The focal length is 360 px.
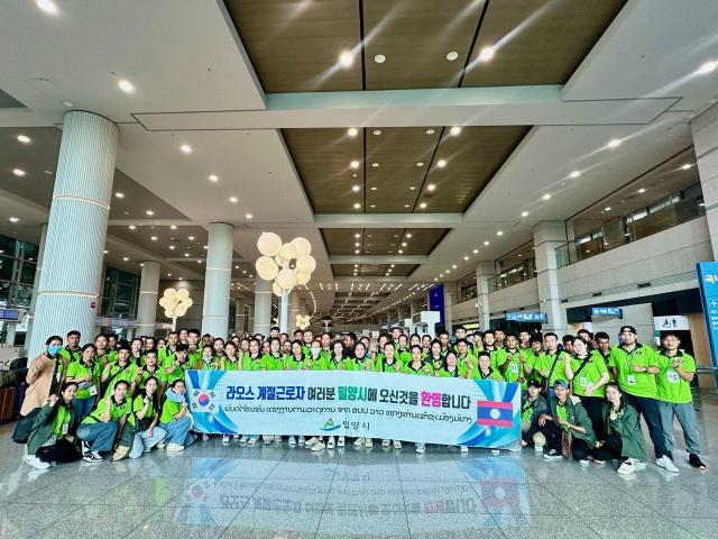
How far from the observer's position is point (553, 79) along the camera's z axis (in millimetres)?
7676

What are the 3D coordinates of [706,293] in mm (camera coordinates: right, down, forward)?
(6847, 476, 7098)

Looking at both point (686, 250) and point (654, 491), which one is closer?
point (654, 491)

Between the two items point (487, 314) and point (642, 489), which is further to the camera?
point (487, 314)

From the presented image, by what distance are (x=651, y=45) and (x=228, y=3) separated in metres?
7.23

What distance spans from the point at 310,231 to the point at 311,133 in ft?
26.2

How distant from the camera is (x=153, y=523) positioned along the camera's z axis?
10.4 feet

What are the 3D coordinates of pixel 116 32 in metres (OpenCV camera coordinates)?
(-3.99, -3.89, 5.91)

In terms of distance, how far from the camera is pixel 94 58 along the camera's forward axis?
650 cm

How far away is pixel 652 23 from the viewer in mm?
5777

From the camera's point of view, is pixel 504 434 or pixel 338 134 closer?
pixel 504 434

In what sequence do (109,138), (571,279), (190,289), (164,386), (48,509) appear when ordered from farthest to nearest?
(190,289) > (571,279) > (109,138) > (164,386) > (48,509)

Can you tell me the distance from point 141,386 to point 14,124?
7.84 m

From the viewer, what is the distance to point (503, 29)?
634 cm

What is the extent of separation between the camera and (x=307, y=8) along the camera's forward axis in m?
5.91

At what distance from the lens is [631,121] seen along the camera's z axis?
344 inches

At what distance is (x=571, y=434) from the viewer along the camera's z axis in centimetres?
508

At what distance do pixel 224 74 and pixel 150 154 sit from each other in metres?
4.55

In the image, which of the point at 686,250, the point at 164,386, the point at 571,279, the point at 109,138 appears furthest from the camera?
the point at 571,279

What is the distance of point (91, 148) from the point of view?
7.95 m

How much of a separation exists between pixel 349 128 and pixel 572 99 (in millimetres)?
5123

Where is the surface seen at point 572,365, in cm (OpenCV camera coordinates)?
(332, 149, 560)

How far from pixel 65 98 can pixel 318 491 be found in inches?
357
